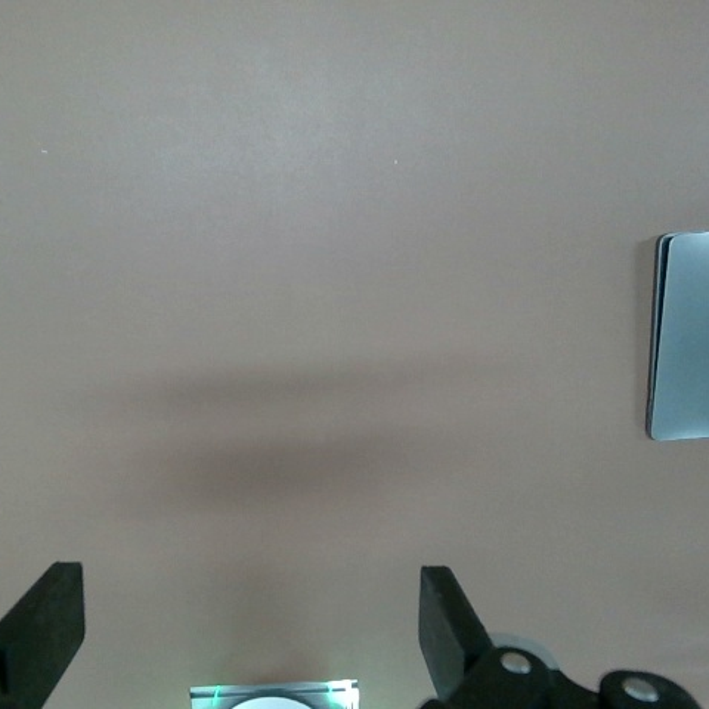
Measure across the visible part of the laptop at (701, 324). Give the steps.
Real size ≈ 21.0 cm
Edge pixels: (701, 232), (701, 437)
Size in the image = 437 − 232 = 205 px
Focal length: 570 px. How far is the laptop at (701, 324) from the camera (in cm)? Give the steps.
Depth = focal length × real size ÷ size in the image = 570 × 21.0 ÷ 205 = 58.4 cm
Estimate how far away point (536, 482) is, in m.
0.606
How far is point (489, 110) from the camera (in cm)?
52.6
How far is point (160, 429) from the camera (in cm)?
59.5
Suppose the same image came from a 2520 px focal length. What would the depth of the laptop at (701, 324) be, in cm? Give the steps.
Depth = focal length × real size ÷ size in the image = 2520 × 21.0 ÷ 205 = 258.1 cm
